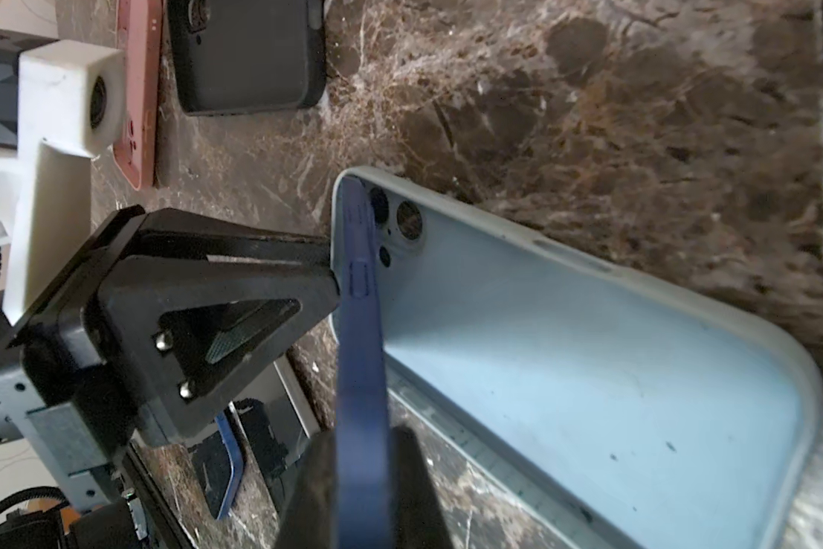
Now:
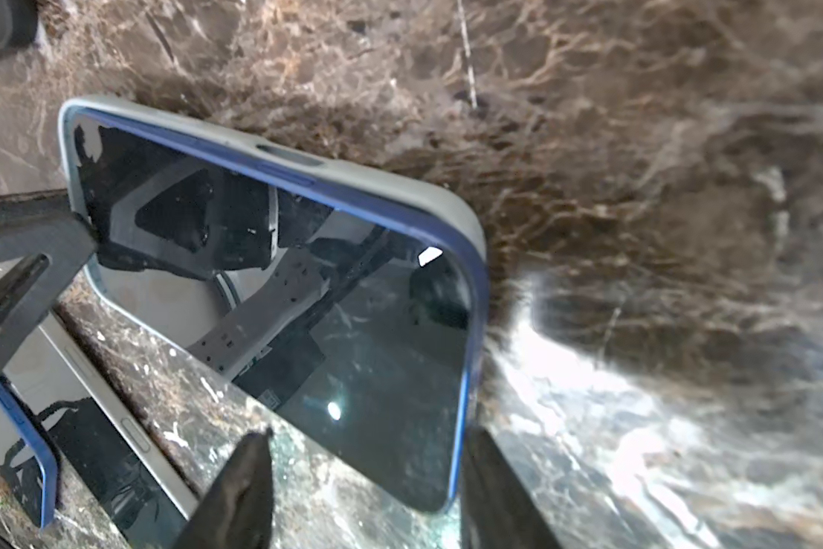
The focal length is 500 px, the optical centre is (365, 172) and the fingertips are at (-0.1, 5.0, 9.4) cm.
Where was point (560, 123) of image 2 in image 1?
out of view
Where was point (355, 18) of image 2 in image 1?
[678, 145]
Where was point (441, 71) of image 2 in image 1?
[786, 218]
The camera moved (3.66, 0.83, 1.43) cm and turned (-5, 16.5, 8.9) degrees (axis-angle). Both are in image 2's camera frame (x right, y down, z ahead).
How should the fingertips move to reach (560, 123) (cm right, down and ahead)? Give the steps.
Match in image 1: out of view, so can't triangulate
Depth ~ 9.7 cm
Right of the camera = (x - centre x) * depth / focal length = (560 - 365) * 9.7 / 500 = 3.8 cm
Down from the camera = (y - centre y) * depth / focal length = (123 - 172) * 9.7 / 500 = -1.0 cm
From the fingertips = (right, down, depth) - fingertips = (3.8, -1.0, 9.7) - (-0.1, 5.0, 9.4) = (3.9, -6.0, 0.3) cm
Between the fingers? no
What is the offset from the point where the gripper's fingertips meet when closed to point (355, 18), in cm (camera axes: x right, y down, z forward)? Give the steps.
Match in image 1: (678, 145)
Lens distortion: small
Without the rotation = (678, 145) rotated by (5, -16.5, -8.9) degrees = (497, 74)
Shift in x = 497 - 355 = 142 px
Pixels from centre = 497 - 365 = 132 px
Depth = (focal length * move right - pixels from centre * move ahead) / shift = (500 * 3.66 - 132 * 1.43) / 142 = (1830 - 188.76) / 142 = 1641.24 / 142 = 11.6 cm
Right of the camera ~ -0.2 cm
Down from the camera ~ -3.3 cm
From the fingertips = (right, down, depth) - fingertips = (-0.2, -3.3, 11.6) - (-0.1, 5.0, 9.4) = (-0.1, -8.3, 2.2) cm
Between the fingers? no
